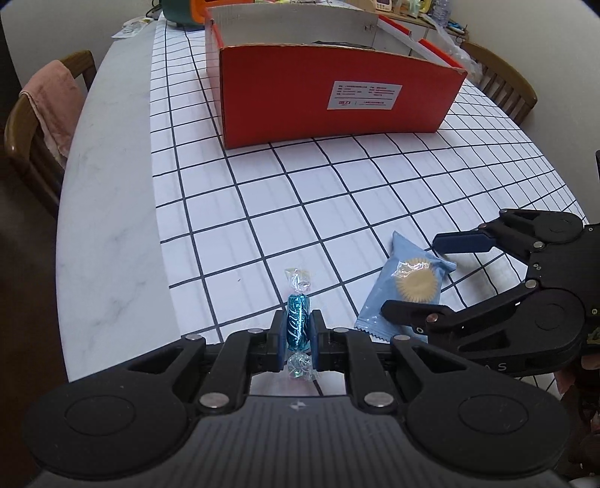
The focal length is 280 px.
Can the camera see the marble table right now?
Yep
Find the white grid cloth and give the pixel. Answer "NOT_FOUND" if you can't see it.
(300, 207)
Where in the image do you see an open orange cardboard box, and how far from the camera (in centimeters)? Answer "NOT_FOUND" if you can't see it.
(330, 94), 23.5 cm
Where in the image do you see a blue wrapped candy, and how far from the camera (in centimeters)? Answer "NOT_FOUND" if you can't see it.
(297, 324), 14.2 cm
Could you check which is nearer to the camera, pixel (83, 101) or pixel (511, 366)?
pixel (511, 366)
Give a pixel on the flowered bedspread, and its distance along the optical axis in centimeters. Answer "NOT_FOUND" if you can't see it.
NOT_FOUND
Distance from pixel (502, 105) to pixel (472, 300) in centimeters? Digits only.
117.9
